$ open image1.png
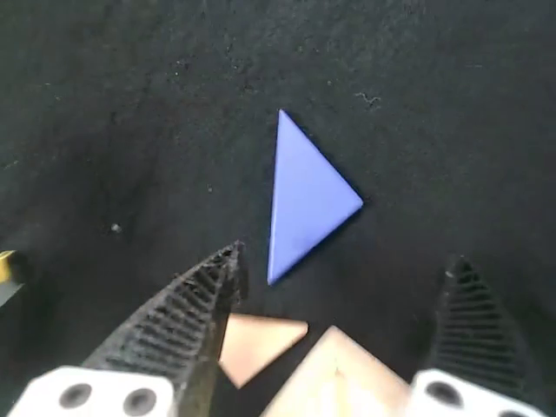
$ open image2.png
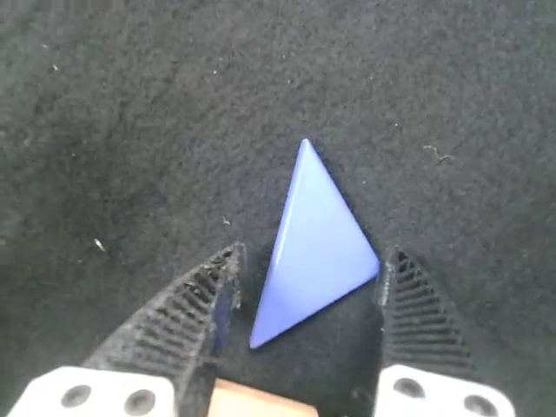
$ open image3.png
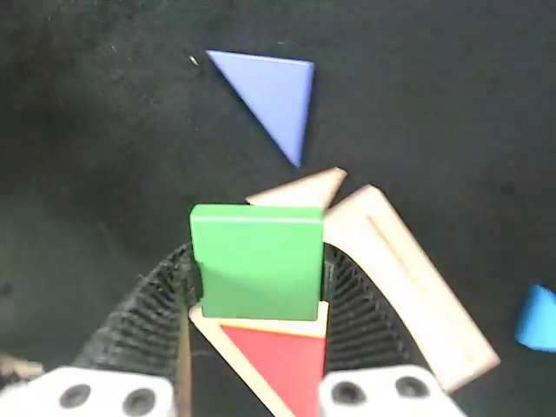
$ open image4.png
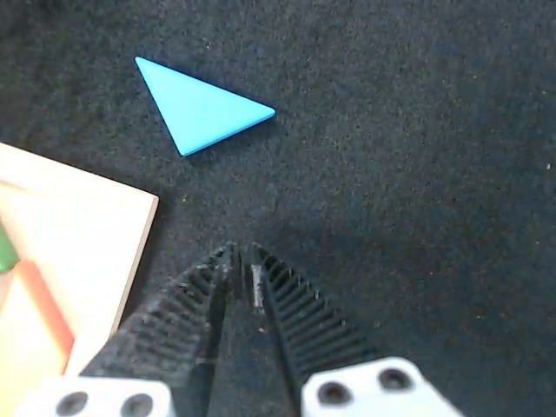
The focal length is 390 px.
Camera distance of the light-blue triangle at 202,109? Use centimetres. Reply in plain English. Looking through the camera, the light-blue triangle at 202,109 is about 12.8 cm away.
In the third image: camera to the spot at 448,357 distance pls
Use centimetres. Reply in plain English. The distance from the camera to the spot at 448,357 is 22.4 cm.
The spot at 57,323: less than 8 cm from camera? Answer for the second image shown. no
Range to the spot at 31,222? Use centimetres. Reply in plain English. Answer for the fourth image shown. Seen from the camera, the spot at 31,222 lies at a depth of 13.2 cm.
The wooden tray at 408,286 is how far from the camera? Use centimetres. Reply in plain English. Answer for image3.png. The z-distance from the camera to the wooden tray at 408,286 is 21.5 cm.
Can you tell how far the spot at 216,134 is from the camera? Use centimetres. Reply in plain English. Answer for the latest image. In camera coordinates, the spot at 216,134 has a depth of 12.9 cm.
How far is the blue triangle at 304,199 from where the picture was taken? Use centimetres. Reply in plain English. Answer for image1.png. The camera is separated from the blue triangle at 304,199 by 16.3 cm.
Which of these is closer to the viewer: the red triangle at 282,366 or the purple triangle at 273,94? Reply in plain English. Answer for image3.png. Looking at the red triangle at 282,366 and the purple triangle at 273,94, what sits nearer the lens is the purple triangle.
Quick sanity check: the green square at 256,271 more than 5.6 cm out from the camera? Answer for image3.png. yes
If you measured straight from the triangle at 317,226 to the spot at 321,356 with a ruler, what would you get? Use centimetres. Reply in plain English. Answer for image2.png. The distance of the triangle at 317,226 from the spot at 321,356 is about 4.4 cm.
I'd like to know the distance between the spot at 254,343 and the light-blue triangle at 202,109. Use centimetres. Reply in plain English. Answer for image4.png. The straight-line distance between the spot at 254,343 and the light-blue triangle at 202,109 is 8.4 cm.
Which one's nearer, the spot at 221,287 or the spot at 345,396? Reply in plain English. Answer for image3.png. When the spot at 221,287 and the spot at 345,396 are compared by distance to the camera, the closer is the spot at 345,396.
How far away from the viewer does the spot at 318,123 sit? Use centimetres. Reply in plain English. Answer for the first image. Looking through the camera, the spot at 318,123 is about 16.4 cm away.
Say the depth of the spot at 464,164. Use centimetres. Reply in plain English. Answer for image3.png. The distance between the lens and the spot at 464,164 is 20.1 cm.
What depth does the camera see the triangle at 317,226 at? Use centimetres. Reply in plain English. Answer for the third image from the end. Along the camera's viewing axis, the triangle at 317,226 is 13.1 cm out.
